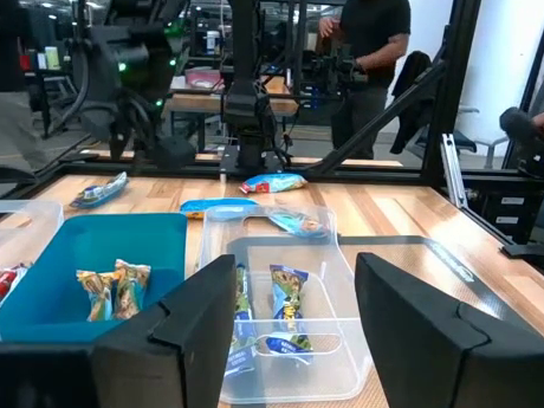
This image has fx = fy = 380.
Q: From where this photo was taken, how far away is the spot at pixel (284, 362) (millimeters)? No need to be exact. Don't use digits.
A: Two hundred sixty-nine millimetres
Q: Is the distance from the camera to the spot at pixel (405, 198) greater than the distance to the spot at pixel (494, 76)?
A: No
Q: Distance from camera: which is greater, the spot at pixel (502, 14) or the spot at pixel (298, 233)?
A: The spot at pixel (502, 14)
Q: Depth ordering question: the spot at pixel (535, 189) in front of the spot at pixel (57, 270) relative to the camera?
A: No
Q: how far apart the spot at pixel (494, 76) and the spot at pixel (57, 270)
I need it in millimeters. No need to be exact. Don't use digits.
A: Three thousand five hundred thirteen millimetres
